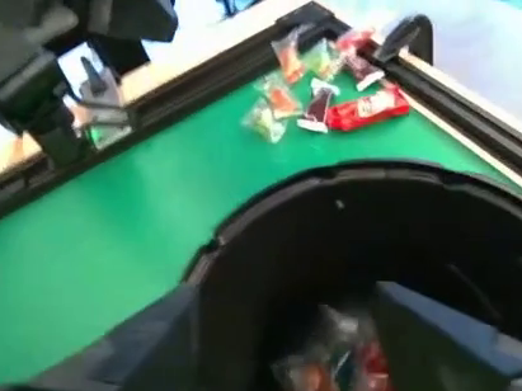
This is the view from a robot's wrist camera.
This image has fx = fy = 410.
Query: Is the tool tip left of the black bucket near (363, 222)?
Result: Yep
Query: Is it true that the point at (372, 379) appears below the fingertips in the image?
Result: Yep
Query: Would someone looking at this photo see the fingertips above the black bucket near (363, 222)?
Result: Nope
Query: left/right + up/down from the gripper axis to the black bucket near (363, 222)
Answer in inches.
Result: right by 2.1, then down by 1.0
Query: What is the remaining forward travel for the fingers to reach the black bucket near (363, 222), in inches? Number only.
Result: 5.1
